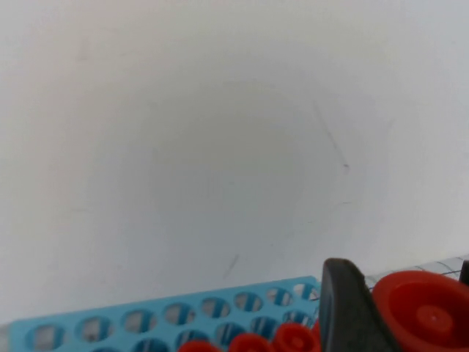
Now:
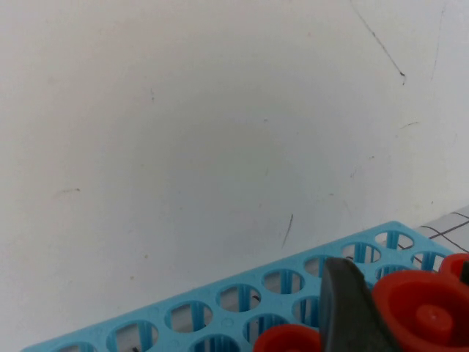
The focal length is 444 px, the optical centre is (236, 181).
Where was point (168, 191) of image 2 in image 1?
[144, 222]
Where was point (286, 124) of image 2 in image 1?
[244, 188]
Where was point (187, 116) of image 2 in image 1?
[171, 172]
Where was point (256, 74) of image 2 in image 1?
[228, 150]
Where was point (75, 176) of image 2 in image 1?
[79, 201]
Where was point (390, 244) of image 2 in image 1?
[303, 294]
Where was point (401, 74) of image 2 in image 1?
[345, 165]
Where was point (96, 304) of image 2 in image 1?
[70, 296]
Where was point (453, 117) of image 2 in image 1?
[380, 203]
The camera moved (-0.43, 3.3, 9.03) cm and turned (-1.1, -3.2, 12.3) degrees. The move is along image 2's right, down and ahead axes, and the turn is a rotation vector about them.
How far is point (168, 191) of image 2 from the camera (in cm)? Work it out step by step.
Match in image 1: (144, 222)
Lens distortion: small
With the camera's turn undone = (144, 222) rotated by (1.1, 3.2, -12.3) degrees = (179, 229)
Parallax in y = 229 − 191 = 38 px
Pixels from centre = 229 − 181 = 48 px
Depth = (focal length × move down − pixels from centre × move ahead) ÷ parallax = (444 × 3.3 − 48 × 9.03) ÷ 38 = (1465.2 − 433.44) ÷ 38 = 1031.76 ÷ 38 = 27.2 cm
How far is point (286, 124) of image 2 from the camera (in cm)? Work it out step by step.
Match in image 1: (244, 188)
Lens distortion: small
With the camera's turn undone = (244, 188) rotated by (1.1, 3.2, -12.3) degrees = (269, 175)
Parallax in y = 175 − 124 = 51 px
Pixels from centre = 175 − 181 = -6 px
Depth = (focal length × move down − pixels from centre × move ahead) ÷ parallax = (444 × 3.3 − (-6) × 9.03) ÷ 51 = (1465.2 − (-54.18)) ÷ 51 = 1519.38 ÷ 51 = 29.8 cm
